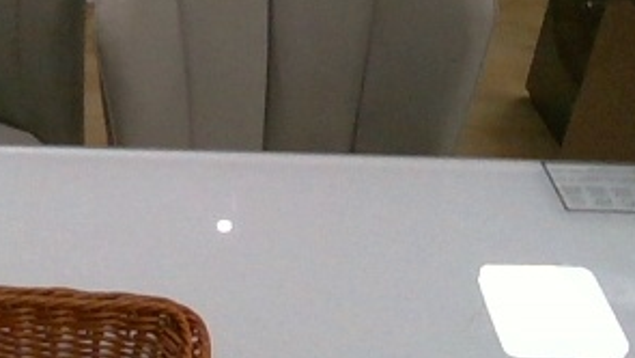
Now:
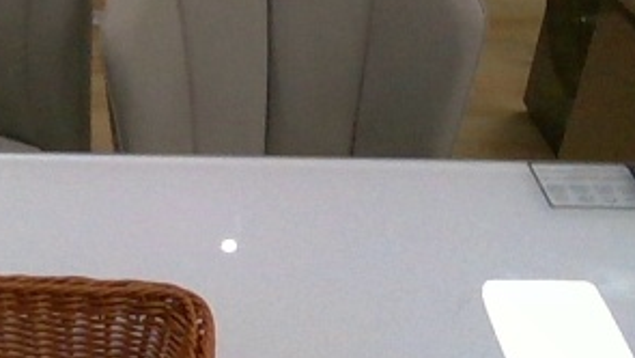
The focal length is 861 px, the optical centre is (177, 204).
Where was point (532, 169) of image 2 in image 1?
[547, 169]
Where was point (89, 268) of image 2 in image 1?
[77, 274]
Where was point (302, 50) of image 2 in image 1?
[304, 37]
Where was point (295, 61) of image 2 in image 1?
[297, 48]
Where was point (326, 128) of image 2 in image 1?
[327, 118]
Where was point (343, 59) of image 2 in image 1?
[346, 46]
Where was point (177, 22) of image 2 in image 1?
[174, 6]
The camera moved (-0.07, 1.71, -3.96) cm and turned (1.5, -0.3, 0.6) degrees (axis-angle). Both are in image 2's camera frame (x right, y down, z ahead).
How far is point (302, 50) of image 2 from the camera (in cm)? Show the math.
Match in image 1: (304, 37)
Lens distortion: small
With the camera's turn undone = (304, 37) rotated by (-1.5, 0.3, -0.6) degrees = (306, 59)
Shift in y = 59 - 50 = 9 px, too small to triangulate
Estimated depth ~ 106.7 cm
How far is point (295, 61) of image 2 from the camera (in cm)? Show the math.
Match in image 1: (297, 48)
Lens distortion: small
With the camera's turn undone = (297, 48) rotated by (-1.5, 0.3, -0.6) degrees = (300, 70)
Shift in y = 70 - 61 = 9 px, too small to triangulate
Estimated depth ~ 107.3 cm
